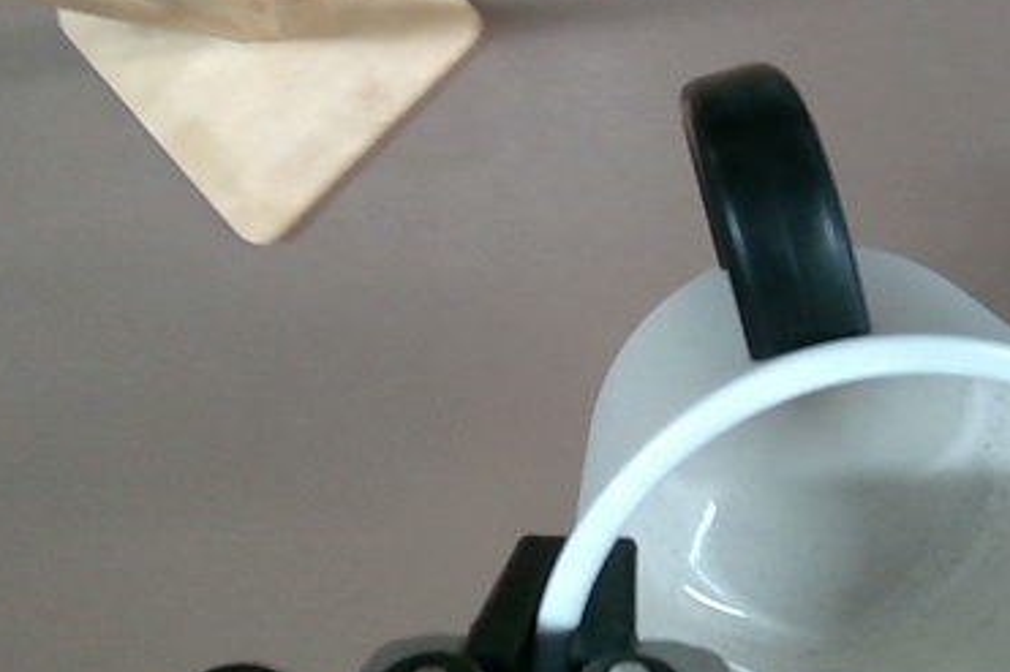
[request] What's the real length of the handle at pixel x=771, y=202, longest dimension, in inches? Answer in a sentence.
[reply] At its longest, the handle at pixel x=771, y=202 measures roughly 1.5 inches.
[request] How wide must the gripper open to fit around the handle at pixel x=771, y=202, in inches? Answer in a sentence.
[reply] The physical width of the handle at pixel x=771, y=202 comes out to 0.6 inches.
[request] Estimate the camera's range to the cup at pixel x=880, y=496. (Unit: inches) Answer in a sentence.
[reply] The cup at pixel x=880, y=496 is at a depth of 7.8 inches.
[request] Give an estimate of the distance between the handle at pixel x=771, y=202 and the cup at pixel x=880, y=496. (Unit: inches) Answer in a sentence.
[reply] The handle at pixel x=771, y=202 and the cup at pixel x=880, y=496 sit about 3.6 inches from each other.
